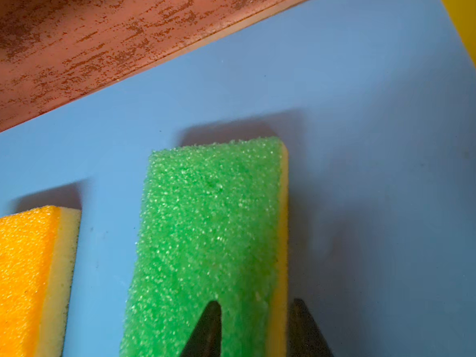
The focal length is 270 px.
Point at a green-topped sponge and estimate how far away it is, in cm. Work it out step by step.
Pixel: (207, 240)
Endpoints: (133, 273), (287, 273)
Apparent span = 287 - 133 = 154 px
Physical span ≈ 6.8 cm
Distance from the camera = focal length * physical span / apparent span = 270 * 6.8 / 154 = 11.9 cm
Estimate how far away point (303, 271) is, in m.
0.118
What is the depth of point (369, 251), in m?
0.111
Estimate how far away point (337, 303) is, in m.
0.109
